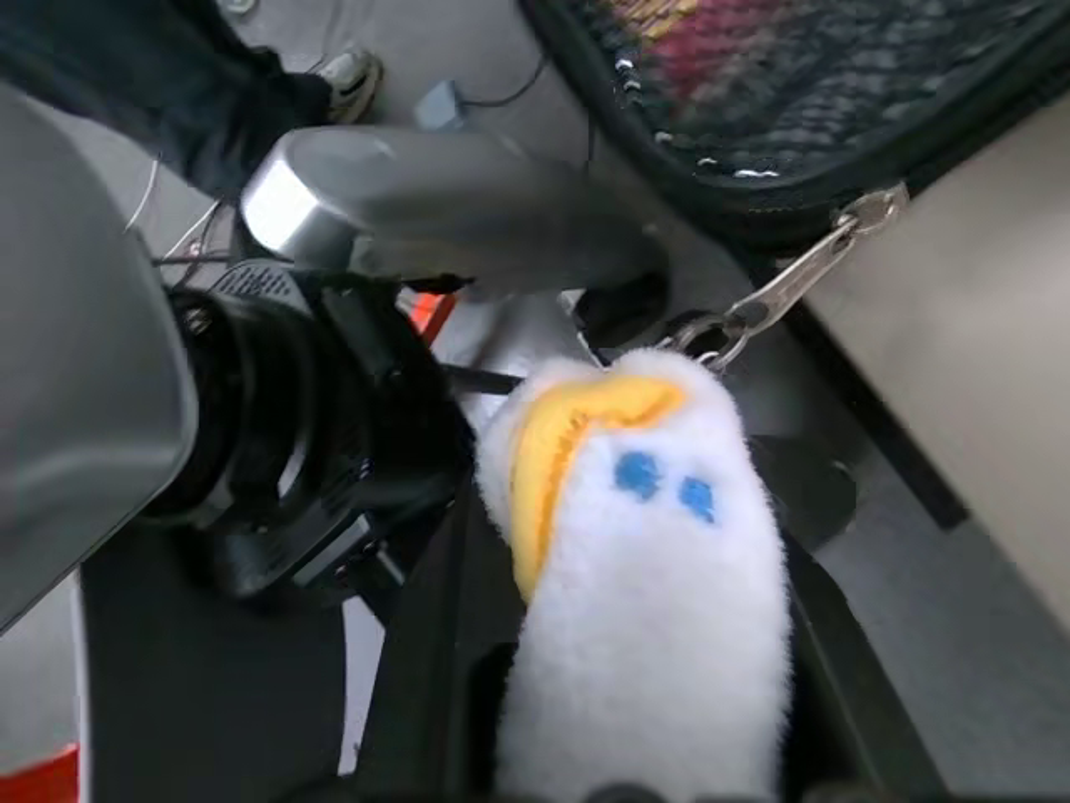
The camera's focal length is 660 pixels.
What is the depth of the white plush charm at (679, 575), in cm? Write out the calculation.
Actual size ≈ 2.7 cm
Endpoints: (518, 585), (784, 569)
Size in the image = √((784 − 518)² + (585 − 569)²) = 266 px
Distance = focal length × actual size ÷ size in the image = 660 × 2.7 ÷ 266 = 6.7 cm
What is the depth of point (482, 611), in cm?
6.9
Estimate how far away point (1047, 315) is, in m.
0.163
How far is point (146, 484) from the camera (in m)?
0.146
